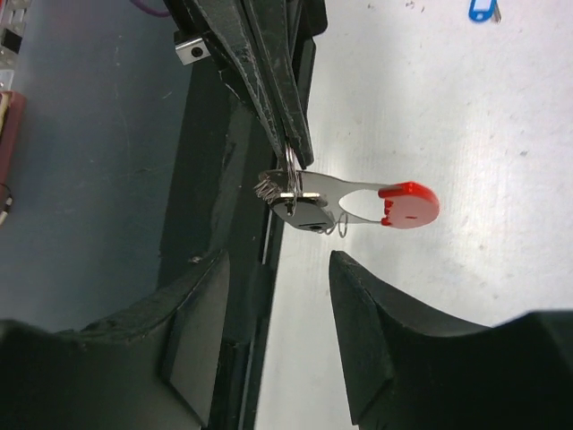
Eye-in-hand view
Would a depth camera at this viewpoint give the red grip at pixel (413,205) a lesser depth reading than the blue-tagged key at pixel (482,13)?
yes
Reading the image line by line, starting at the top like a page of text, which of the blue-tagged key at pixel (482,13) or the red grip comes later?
the red grip
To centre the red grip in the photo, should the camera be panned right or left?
right
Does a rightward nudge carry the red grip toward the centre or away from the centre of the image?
away from the centre
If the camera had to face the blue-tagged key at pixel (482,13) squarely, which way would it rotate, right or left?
right
